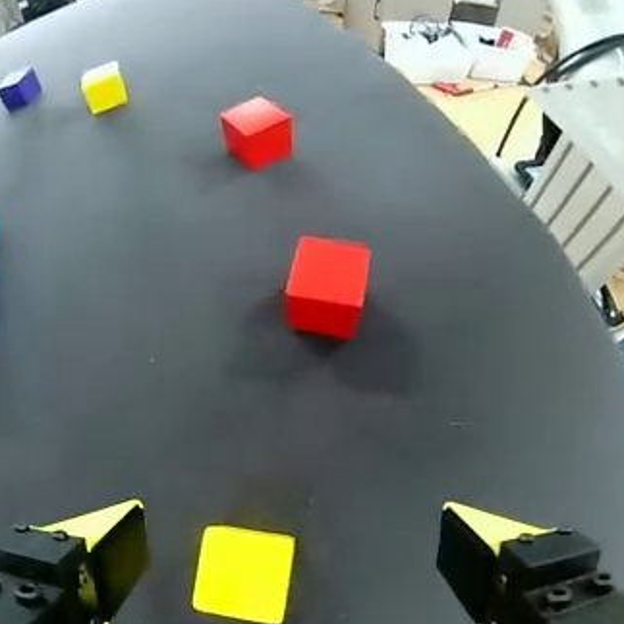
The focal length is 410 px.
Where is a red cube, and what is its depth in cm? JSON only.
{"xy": [325, 292], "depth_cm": 15.8}
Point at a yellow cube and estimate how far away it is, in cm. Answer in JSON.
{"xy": [244, 563], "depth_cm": 12.2}
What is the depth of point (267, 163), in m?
0.223
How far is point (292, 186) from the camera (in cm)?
21.9
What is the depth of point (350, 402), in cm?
17.3
